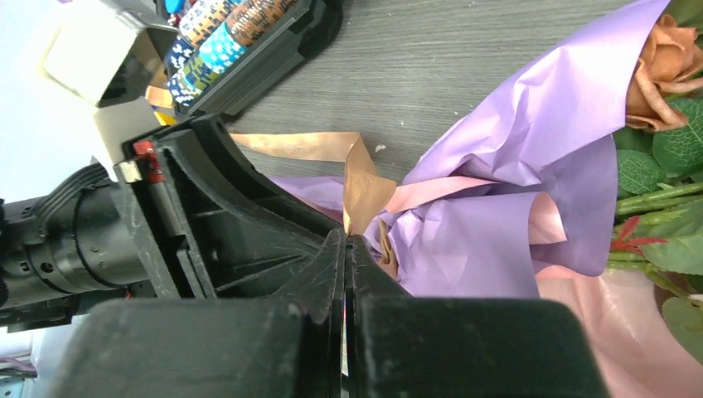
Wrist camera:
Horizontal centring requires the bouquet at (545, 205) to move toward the left.
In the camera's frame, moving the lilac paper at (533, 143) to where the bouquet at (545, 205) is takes 0.011 m to the right, 0.027 m down and 0.011 m forward.
